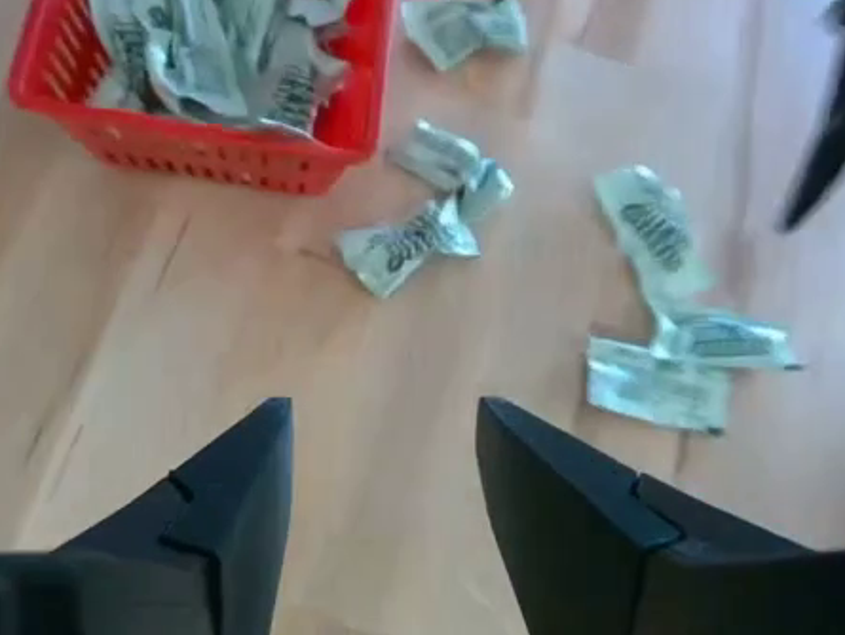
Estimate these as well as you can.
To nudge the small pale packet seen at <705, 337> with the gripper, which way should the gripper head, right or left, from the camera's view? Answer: Right
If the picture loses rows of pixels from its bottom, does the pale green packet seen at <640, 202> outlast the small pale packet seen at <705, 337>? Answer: Yes
